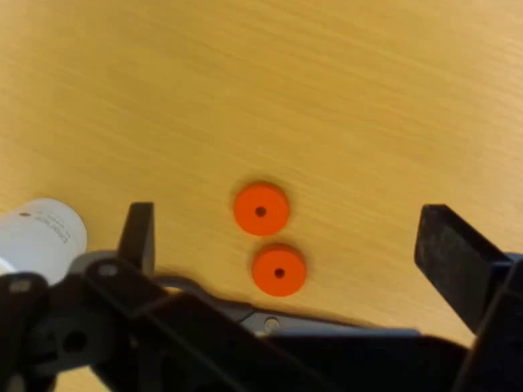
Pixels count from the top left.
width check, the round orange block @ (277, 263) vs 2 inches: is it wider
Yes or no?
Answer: No.
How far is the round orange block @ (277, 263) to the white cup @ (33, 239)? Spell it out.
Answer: Six inches.
